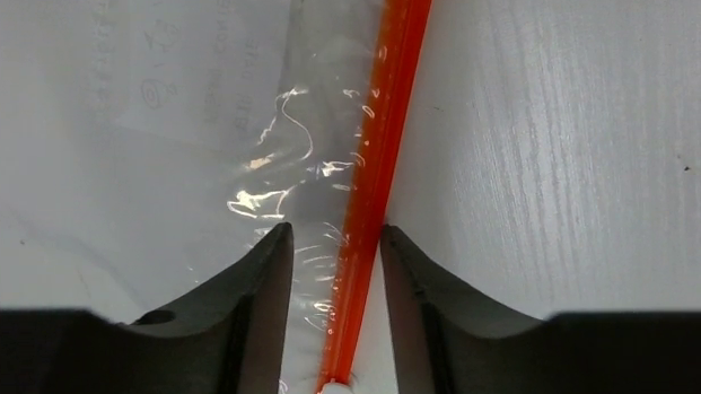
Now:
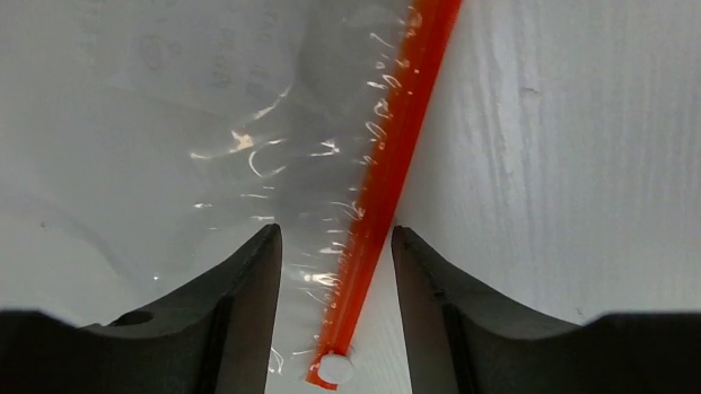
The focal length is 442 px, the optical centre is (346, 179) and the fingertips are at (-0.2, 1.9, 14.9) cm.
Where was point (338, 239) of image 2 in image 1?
[328, 266]
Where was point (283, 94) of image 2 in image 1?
[268, 128]
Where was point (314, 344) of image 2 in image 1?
[316, 372]
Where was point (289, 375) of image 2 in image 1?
out of view
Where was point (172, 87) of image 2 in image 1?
[167, 124]
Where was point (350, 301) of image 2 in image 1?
[346, 326]
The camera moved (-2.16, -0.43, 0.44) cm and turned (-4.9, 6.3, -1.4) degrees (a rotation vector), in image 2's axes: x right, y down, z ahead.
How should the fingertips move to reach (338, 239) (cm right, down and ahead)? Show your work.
Match in image 1: (328, 266)
Lens distortion: small
Corrected for the turn = (328, 266) rotated by (4.9, -6.3, 1.4) degrees = (278, 227)
Parallax in x = 278 - 338 = -60 px
Pixels from centre = 278 - 346 = -68 px
Depth = (focal length · move right - pixels from centre · move ahead) / parallax = (442 · (-2.16) - (-68) · 0.44) / (-60) = (-954.72 - (-29.92)) / (-60) = -924.8 / (-60) = 15.4 cm
Right of the camera = (x - centre x) · depth / focal length = (338 - 346) · 15.4 / 442 = -0.3 cm
Down from the camera = (y - centre y) · depth / focal length = (239 - 179) · 15.4 / 442 = 2.1 cm
Offset = (right, down, depth) - fingertips = (-0.3, 2.1, 15.4) - (-0.2, 1.9, 14.9) = (-0.1, 0.2, 0.5) cm
Between the fingers? yes
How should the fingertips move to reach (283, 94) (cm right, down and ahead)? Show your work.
Match in image 1: (268, 128)
Lens distortion: small
Corrected for the turn = (268, 128) rotated by (4.9, -6.3, 1.4) degrees = (217, 85)
Parallax in x = 217 - 283 = -66 px
Pixels from centre = 217 - 346 = -129 px
Depth = (focal length · move right - pixels from centre · move ahead) / parallax = (442 · (-2.16) - (-129) · 0.44) / (-66) = (-954.72 - (-56.76)) / (-66) = -897.96 / (-66) = 13.6 cm
Right of the camera = (x - centre x) · depth / focal length = (283 - 346) · 13.6 / 442 = -1.9 cm
Down from the camera = (y - centre y) · depth / focal length = (94 - 179) · 13.6 / 442 = -2.6 cm
Offset = (right, down, depth) - fingertips = (-1.9, -2.6, 13.6) - (-0.2, 1.9, 14.9) = (-1.7, -4.5, -1.3) cm
Between the fingers? no
